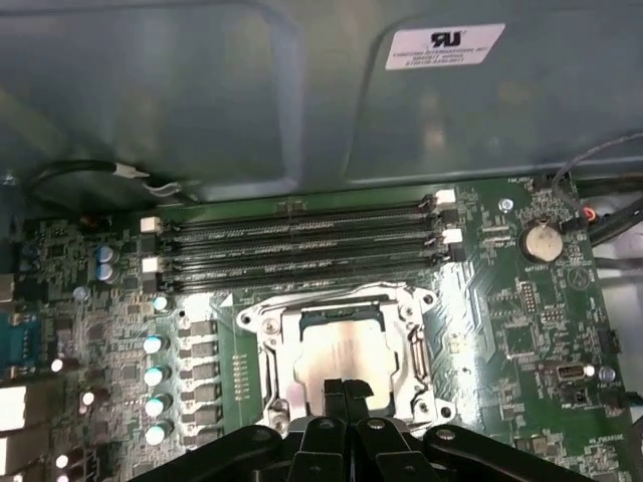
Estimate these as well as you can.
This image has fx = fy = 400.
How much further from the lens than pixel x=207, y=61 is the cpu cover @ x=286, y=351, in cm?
8.4
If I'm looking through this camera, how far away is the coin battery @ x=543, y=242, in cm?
21.0
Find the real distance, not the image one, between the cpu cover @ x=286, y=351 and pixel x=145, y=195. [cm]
10.4
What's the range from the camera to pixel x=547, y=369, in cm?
20.3
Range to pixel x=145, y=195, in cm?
19.6
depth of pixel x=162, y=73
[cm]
11.3
